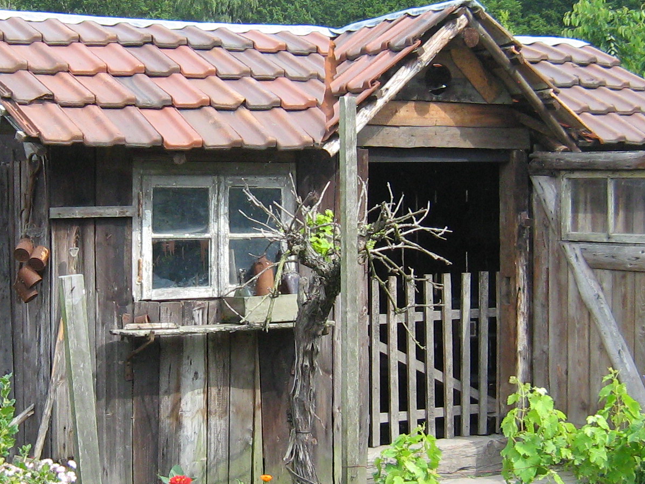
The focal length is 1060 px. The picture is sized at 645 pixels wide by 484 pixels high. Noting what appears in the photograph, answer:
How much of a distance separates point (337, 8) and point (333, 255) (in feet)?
160

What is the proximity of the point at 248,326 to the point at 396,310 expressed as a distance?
1727 millimetres

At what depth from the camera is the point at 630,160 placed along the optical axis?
7152mm

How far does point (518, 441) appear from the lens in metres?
4.51

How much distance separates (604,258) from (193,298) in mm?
2871

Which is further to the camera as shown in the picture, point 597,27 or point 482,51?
point 597,27

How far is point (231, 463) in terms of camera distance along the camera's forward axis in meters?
6.68

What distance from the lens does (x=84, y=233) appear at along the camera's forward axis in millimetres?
6174

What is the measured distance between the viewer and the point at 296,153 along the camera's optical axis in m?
6.93

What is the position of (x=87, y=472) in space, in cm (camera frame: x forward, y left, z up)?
(417, 94, -92)

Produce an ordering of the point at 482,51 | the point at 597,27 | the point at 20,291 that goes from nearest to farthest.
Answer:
1. the point at 20,291
2. the point at 482,51
3. the point at 597,27

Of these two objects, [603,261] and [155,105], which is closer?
[155,105]

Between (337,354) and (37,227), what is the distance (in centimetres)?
217

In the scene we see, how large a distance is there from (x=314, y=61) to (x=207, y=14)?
4560cm

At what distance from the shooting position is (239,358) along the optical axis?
670cm

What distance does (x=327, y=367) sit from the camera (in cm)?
688

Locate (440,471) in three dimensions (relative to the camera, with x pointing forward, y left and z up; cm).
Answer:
(762, -83, -163)

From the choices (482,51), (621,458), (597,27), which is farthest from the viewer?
(597,27)

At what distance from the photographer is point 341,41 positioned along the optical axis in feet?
26.0

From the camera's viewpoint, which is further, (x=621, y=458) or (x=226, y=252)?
(x=226, y=252)

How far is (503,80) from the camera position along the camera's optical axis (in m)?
7.55

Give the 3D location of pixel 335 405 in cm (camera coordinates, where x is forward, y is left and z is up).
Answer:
(688, -8, -106)

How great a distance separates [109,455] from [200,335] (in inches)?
36.1
